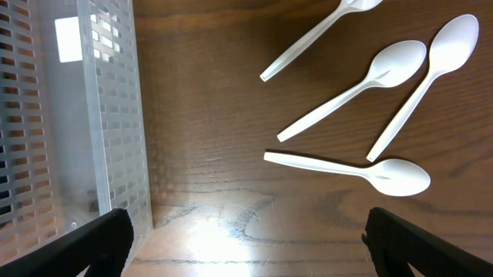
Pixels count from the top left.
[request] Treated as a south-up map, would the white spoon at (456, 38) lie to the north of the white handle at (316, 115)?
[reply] no
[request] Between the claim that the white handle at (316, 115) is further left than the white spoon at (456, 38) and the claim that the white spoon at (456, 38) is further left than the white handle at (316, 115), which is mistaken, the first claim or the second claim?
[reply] the second claim
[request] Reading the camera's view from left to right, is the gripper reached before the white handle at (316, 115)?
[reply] yes
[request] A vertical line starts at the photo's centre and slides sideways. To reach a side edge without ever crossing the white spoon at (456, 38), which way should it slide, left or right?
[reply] left
